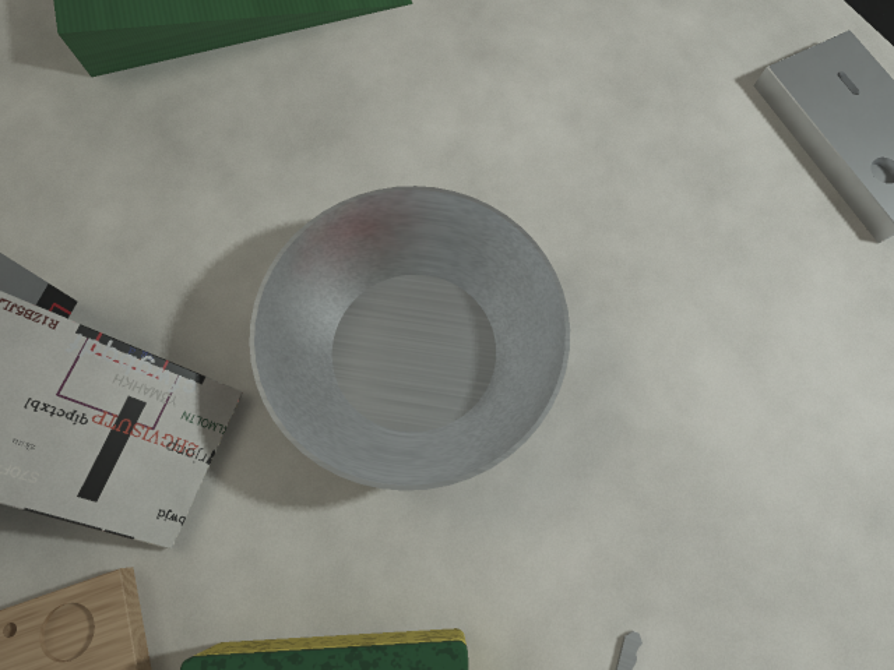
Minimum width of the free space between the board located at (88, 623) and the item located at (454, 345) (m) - 0.089 meters
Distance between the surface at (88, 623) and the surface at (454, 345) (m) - 0.184 meters
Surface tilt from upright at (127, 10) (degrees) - 80°
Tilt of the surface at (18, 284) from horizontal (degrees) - 90°
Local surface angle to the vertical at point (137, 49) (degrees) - 0°
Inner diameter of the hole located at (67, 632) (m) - 0.021 meters
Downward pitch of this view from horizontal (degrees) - 72°
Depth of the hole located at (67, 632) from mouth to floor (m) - 0.003 meters
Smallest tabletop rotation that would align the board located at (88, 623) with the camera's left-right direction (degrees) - 19°
